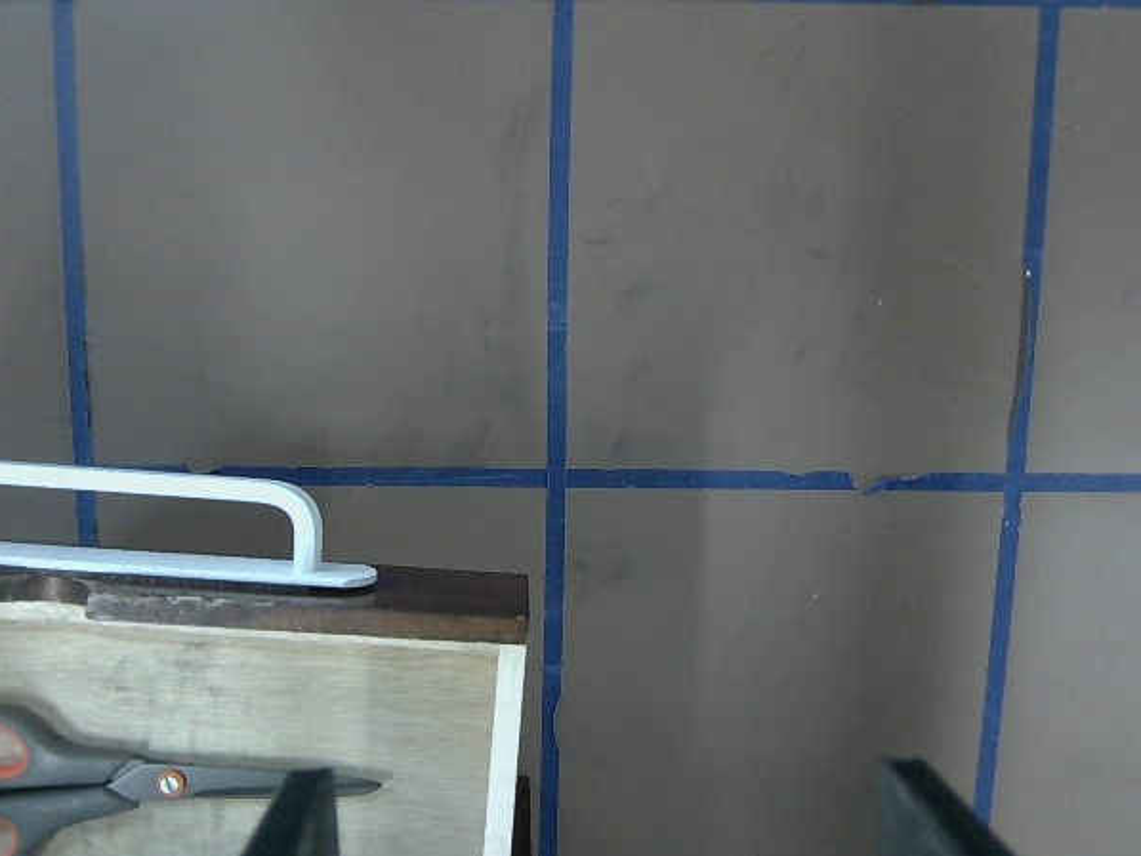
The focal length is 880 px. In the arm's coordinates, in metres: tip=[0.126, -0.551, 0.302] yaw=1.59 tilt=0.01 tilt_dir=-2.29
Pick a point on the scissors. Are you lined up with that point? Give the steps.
Scissors: pixel (16, 782)
Going straight down, the gripper lands at: (564, 519)
Error right in the image: about -0.217 m
Error up in the image: about -0.079 m
Image right, in the arm's axes = (cos(yaw), sin(yaw)) = (cos(1.59), sin(1.59)) = (-0.019, 1.000)
Image up, in the arm's axes = (-sin(yaw), cos(yaw)) = (-1.000, -0.019)
Move = error right * image right + error up * image up = -0.217 * (-0.019, 1.000) + (-0.079) * (-1.000, -0.019) = (0.083, -0.215) m
New position = tip + move = (0.126, -0.551) + (0.083, -0.215) = (0.209, -0.766) m
Length of the move = sqrt(0.083^2 + (-0.215)^2) = 0.230 m
Lined up (within 0.02 m)? 0.230 >= 0.02, so no
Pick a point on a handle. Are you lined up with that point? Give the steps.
Handle: pixel (308, 570)
Going straight down, the gripper lands at: (564, 519)
Error right in the image: about -0.092 m
Error up in the image: about 0.009 m (measured in the arm's xy plane; from this camera angle, the point appears below the landing spot)
Image right, in the arm's axes = (cos(yaw), sin(yaw)) = (cos(1.59), sin(1.59)) = (-0.019, 1.000)
Image up, in the arm's axes = (-sin(yaw), cos(yaw)) = (-1.000, -0.019)
Move = error right * image right + error up * image up = -0.092 * (-0.019, 1.000) + 0.009 * (-1.000, -0.019) = (-0.007, -0.092) m
New position = tip + move = (0.126, -0.551) + (-0.007, -0.092) = (0.119, -0.643) m
Length of the move = sqrt((-0.007)^2 + (-0.092)^2) = 0.092 m
Lined up (within 0.02 m)? 0.092 >= 0.02, so no
